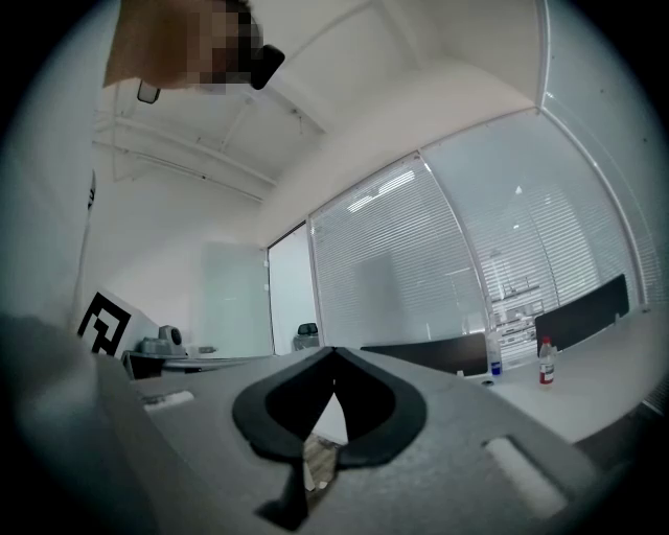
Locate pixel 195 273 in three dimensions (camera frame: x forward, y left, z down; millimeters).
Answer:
(1405, 1561, 53)

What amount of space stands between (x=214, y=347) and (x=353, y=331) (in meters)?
1.471

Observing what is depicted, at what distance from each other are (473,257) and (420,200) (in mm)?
502

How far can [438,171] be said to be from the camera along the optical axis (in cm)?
88.3

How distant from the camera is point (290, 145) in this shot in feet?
5.988

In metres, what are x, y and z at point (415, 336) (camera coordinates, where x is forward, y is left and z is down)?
(0.868, -0.478, 0.420)

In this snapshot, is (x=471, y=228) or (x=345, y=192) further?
(x=345, y=192)

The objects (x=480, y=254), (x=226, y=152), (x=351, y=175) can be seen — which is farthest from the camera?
(x=226, y=152)

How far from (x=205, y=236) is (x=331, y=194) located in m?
1.585

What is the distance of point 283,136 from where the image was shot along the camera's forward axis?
1.686 m

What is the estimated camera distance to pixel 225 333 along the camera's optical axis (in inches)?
56.61

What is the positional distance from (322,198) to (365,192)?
1.576 feet

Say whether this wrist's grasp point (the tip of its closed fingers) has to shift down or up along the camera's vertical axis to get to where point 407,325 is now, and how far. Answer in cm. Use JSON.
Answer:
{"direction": "down", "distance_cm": 30.4}

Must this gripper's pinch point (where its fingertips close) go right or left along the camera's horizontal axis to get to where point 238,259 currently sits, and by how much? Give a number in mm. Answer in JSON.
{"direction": "left", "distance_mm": 1222}

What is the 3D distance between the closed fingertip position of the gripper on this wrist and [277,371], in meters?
0.043

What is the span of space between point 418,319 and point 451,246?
0.481 m

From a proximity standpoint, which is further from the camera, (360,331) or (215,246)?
(215,246)

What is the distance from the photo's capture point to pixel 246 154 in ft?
5.766

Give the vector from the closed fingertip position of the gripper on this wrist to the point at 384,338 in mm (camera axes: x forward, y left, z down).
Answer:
(882, -320, 414)

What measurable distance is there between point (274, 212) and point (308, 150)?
972mm

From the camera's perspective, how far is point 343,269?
126.9 centimetres

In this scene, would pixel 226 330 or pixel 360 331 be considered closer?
pixel 360 331

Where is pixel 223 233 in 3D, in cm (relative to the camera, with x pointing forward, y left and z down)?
(174.0, 145.7, -44.6)

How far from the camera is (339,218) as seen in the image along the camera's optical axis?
1.365 metres

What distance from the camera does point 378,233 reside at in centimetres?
112.1

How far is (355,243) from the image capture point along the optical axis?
122.9 centimetres

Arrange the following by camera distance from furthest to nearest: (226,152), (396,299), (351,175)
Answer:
(226,152)
(351,175)
(396,299)
